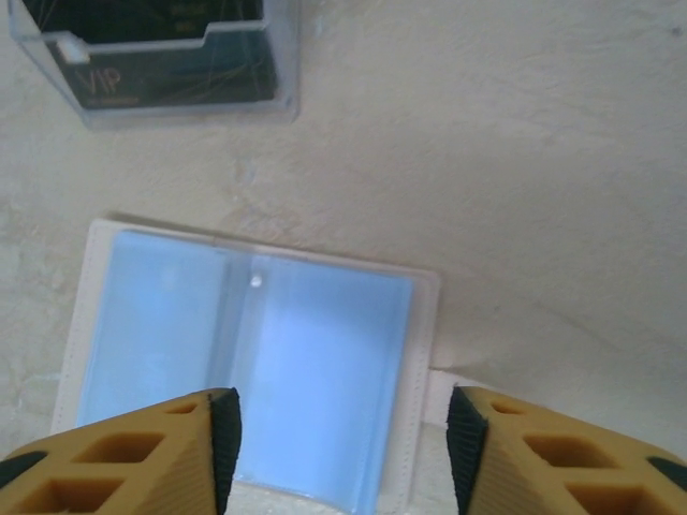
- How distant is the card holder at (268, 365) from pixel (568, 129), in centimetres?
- About 16.7 centimetres.
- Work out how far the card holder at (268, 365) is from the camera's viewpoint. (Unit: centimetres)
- About 18.2 centimetres.
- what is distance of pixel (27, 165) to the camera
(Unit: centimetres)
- About 20.8 centimetres.
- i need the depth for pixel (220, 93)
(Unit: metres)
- About 0.187 metres.
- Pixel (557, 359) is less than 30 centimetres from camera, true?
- Yes.
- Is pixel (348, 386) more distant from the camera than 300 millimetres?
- No.
